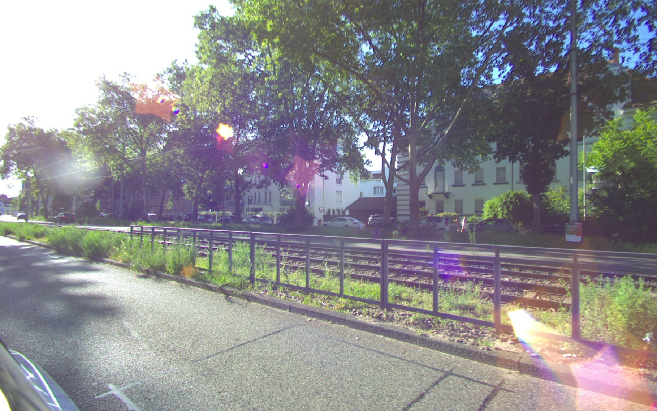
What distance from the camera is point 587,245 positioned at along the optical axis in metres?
16.8

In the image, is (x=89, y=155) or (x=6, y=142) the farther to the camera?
(x=6, y=142)

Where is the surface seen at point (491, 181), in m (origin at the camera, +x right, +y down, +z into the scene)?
(17.53, -2.50, 38.52)

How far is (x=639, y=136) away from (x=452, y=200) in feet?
56.1

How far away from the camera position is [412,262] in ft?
41.0

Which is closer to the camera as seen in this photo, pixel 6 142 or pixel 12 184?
pixel 6 142

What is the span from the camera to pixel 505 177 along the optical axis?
124 ft

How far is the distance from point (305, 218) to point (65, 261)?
2401 cm

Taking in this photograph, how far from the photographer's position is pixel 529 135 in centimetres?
2204

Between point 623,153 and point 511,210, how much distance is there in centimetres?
962

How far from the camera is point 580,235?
16.7 m

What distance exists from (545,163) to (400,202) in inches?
921

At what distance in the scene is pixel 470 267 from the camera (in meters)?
11.2

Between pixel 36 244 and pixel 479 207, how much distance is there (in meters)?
37.8

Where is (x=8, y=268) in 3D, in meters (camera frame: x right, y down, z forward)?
(-9.53, 1.82, 10.80)

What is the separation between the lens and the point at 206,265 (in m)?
9.74

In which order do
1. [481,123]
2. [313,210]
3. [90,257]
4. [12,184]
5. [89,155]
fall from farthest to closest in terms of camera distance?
1. [12,184]
2. [313,210]
3. [89,155]
4. [481,123]
5. [90,257]

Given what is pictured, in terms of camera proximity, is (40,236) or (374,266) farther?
(40,236)

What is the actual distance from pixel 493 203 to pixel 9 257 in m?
36.2

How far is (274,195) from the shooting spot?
61423 mm

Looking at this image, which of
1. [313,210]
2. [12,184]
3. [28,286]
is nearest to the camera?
[28,286]

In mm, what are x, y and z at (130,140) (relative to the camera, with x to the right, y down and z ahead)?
(-24141, -7726, 43937)

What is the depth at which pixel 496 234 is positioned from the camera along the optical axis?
20.7 m
